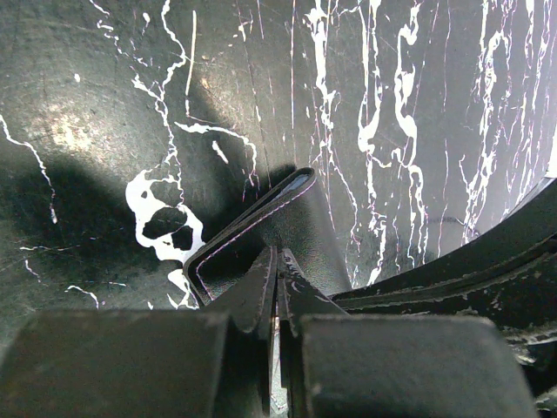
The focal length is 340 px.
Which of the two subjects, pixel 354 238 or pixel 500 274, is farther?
pixel 354 238

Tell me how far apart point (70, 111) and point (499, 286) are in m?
0.14

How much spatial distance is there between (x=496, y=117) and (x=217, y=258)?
32.1 cm

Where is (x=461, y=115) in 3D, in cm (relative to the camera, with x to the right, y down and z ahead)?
(14.9, -7.9, 27.6)

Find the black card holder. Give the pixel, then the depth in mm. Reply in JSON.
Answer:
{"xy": [283, 219], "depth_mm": 154}

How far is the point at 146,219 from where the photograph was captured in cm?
12.5

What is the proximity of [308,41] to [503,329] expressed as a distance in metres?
0.14

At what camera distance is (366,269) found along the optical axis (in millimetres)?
234

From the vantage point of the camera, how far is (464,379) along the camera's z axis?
0.099ft

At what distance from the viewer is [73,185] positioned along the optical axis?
10.6 cm

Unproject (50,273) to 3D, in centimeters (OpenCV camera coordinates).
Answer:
(-7.4, 2.0, 10.8)

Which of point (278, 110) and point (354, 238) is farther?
point (354, 238)

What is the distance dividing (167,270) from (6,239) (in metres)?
0.05

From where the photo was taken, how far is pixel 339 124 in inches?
7.15

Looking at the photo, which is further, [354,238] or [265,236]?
[354,238]

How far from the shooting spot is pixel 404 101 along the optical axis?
0.22 m

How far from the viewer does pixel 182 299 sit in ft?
0.47

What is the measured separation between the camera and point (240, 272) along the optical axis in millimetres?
147
